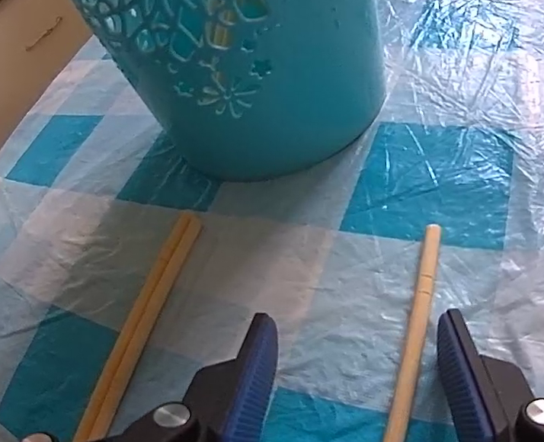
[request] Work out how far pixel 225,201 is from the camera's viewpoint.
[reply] 7.3 in
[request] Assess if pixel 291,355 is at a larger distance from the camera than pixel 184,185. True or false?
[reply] false
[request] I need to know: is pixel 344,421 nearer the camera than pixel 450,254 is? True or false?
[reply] true
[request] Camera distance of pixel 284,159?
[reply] 6.9 in
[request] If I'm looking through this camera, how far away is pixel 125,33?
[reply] 5.3 in
